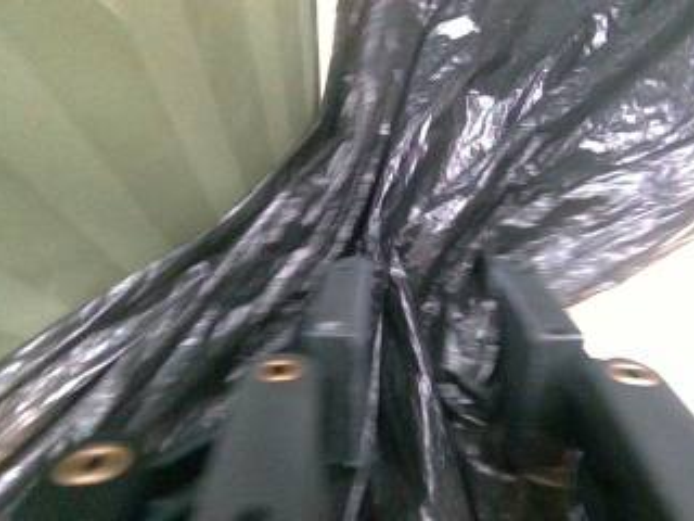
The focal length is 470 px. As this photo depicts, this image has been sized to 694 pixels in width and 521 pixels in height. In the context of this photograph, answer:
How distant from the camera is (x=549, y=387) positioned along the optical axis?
0.234 ft

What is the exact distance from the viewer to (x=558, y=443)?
0.074 m

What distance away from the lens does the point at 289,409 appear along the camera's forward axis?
6.0 cm

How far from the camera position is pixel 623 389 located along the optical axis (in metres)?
0.058

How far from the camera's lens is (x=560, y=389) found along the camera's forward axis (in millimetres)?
71

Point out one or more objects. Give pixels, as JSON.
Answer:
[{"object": "bunched black bag", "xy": [528, 140]}]
